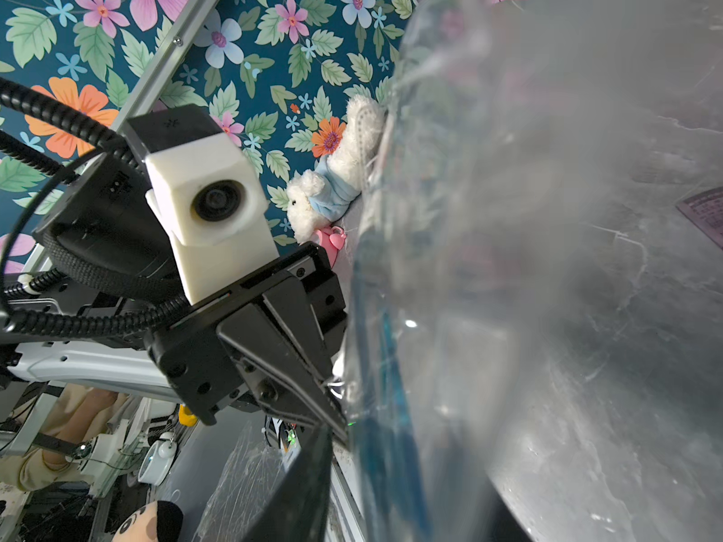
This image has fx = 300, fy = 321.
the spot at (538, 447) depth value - 247 millimetres.
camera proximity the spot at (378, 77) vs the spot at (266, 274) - The spot at (266, 274).
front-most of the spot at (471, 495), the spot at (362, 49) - The spot at (471, 495).
